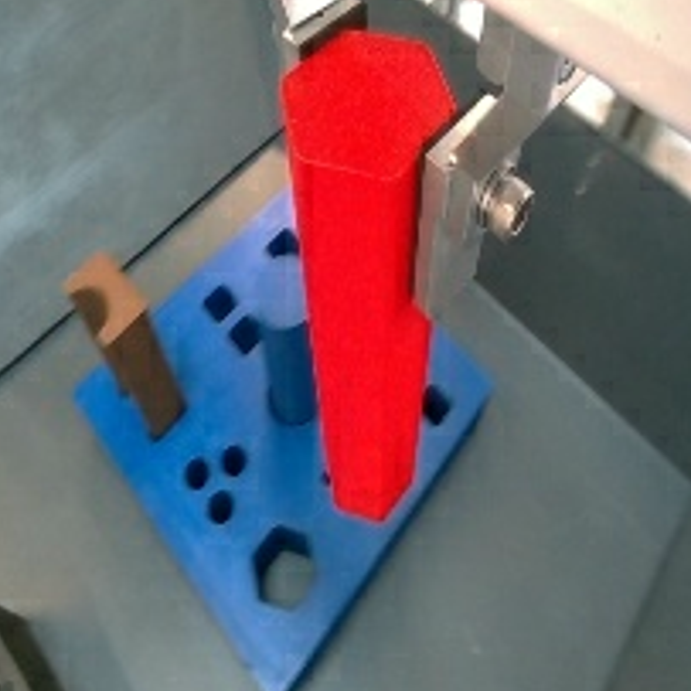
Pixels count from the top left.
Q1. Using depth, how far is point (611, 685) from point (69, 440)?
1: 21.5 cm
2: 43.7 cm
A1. 2

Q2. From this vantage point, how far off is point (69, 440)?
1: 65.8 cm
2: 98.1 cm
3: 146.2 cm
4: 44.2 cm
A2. 4

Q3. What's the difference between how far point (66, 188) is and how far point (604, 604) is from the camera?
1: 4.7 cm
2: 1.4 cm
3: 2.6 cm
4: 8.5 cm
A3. 4

